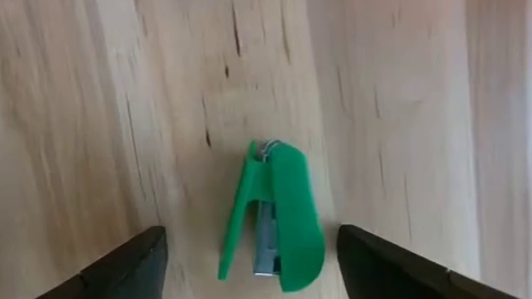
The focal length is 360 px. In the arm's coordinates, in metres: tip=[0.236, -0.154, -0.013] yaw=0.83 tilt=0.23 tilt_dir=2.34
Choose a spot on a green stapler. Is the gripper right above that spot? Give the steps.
Green stapler: at (276, 215)
Where the gripper would land: (258, 239)
Gap right in the picture ≈ 0.004 m
Gap up in the picture ≈ 0.009 m
Picture right, in the arm's axes = (cos(yaw), sin(yaw)) = (cos(0.83), sin(0.83)) = (0.675, 0.738)
Picture up, in the arm's axes = (-sin(yaw), cos(yaw)) = (-0.738, 0.675)
Move = gap right * picture right + gap up * picture up = 0.004 * (0.675, 0.738) + 0.009 * (-0.738, 0.675) = (-0.004, 0.009) m
New position = tip + move = (0.236, -0.154) + (-0.004, 0.009) = (0.232, -0.145) m
Distance to move = sqrt((-0.004)^2 + 0.009^2) = 0.010 m
Lined up (within 0.02 m)? 0.010 < 0.02, so yes
